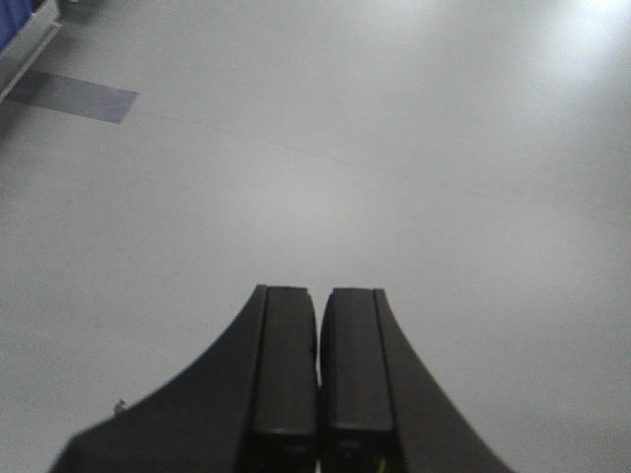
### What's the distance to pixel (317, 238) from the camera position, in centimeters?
119.3 cm

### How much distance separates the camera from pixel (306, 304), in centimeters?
10.3 cm

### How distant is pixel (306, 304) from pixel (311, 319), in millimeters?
4 mm

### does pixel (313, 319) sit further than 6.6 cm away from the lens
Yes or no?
yes

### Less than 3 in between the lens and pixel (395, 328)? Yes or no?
no

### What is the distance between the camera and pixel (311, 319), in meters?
0.099 m

